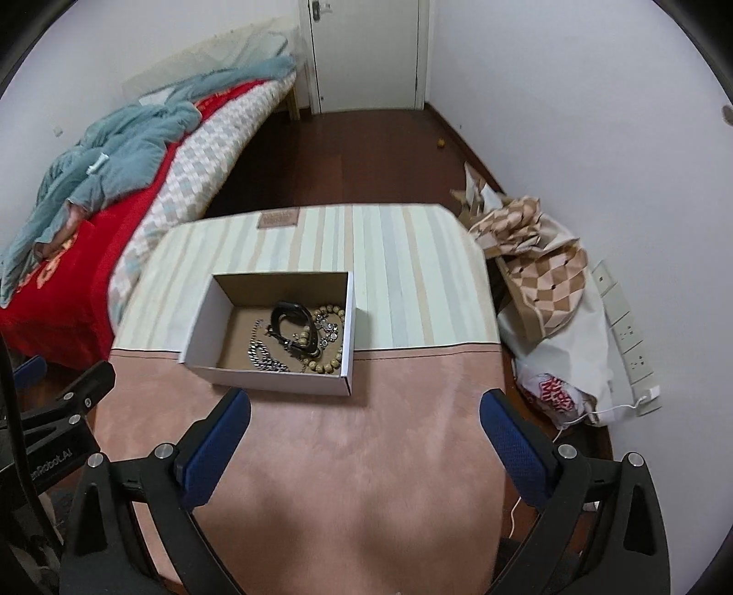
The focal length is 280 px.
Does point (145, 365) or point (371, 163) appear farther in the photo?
point (371, 163)

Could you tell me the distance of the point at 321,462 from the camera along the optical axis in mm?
268

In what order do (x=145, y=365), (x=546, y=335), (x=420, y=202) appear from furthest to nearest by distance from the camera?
(x=420, y=202), (x=546, y=335), (x=145, y=365)

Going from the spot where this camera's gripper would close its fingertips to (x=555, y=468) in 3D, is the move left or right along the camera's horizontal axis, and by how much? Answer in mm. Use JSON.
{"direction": "right", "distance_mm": 56}

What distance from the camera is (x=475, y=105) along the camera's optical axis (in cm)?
115.8

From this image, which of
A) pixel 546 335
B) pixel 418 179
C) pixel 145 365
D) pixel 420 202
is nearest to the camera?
pixel 145 365

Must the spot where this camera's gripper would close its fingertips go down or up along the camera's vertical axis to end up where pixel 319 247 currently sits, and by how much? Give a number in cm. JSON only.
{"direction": "up", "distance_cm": 13.4}

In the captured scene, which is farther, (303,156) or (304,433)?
(303,156)

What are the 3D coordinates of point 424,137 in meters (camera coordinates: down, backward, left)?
(-1.151, -1.598, -0.398)

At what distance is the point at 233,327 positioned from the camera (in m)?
0.36

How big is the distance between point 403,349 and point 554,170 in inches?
35.96

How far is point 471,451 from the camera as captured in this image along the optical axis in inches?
10.53

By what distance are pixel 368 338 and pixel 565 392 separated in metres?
0.54

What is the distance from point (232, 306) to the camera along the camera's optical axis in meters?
0.37

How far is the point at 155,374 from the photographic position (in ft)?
1.04

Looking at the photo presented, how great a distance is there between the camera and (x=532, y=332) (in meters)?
0.62

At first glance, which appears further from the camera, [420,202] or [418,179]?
[418,179]

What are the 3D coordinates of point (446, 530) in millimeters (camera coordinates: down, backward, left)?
(232, -221, -86)

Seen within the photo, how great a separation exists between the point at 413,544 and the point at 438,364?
0.700 ft

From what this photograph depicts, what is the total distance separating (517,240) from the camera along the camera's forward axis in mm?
687

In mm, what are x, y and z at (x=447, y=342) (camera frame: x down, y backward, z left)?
(40, -339, -103)

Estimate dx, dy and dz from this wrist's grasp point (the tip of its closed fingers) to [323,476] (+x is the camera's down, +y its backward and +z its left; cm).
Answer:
(13.9, -13.1, 4.5)

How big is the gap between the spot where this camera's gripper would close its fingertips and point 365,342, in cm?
21.4

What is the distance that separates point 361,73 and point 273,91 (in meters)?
1.02

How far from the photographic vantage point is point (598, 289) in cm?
61.8

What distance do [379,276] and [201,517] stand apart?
15.77 inches

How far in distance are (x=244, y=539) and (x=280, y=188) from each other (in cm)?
142.7
